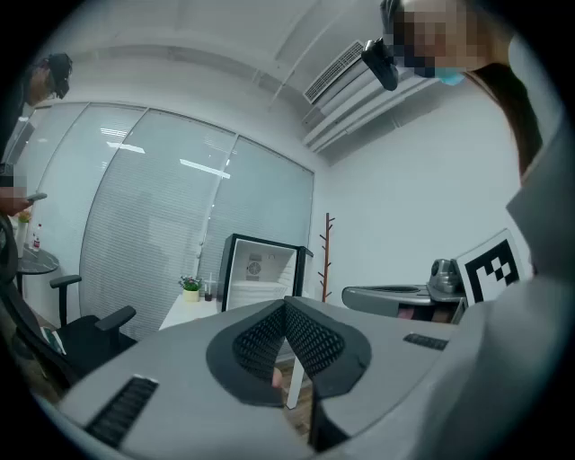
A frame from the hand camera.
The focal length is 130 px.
**Question:** Depth reading at the surface at (x=255, y=138)? [cm] Number only.
**Answer:** 136.9

**Question:** Between the surface at (x=271, y=312) and the surface at (x=320, y=223), which is nearer the lens?
**Answer:** surface at (x=271, y=312)

**Question:** Along the camera's optical axis, how much farther is the surface at (x=260, y=188) than the surface at (x=402, y=255)? [cm] Number only.
**Answer:** 42.4

**Question:** Is the surface at (x=183, y=250) farther from the camera than the surface at (x=394, y=213)? True or false?
**Answer:** False.

